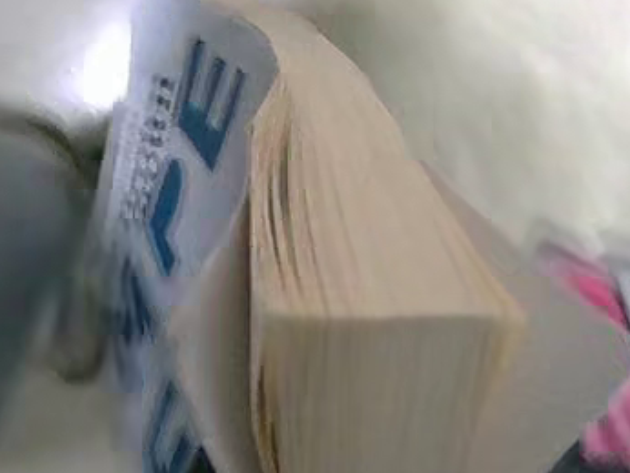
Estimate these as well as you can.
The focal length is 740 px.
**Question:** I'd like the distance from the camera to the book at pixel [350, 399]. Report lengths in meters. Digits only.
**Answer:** 0.057

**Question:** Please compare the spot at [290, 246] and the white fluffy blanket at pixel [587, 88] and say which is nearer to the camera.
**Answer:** spot at [290, 246]

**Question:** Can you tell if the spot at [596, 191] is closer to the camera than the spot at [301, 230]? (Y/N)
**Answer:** N

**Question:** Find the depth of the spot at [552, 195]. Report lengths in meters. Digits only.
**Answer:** 0.283

